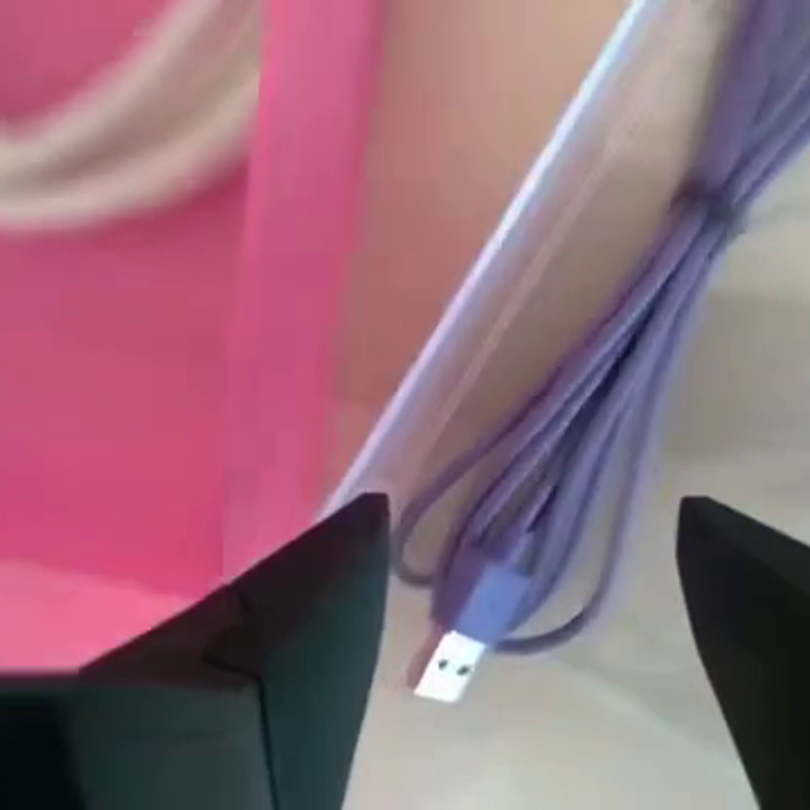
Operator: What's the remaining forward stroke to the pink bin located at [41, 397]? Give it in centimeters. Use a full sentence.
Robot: Only counting the approach direction, the pink bin located at [41, 397] is forward of the fingertip plane by 5.8 centimeters.
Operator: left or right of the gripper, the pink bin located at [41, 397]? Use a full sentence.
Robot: To center on the pink bin located at [41, 397], the arm must translate left.
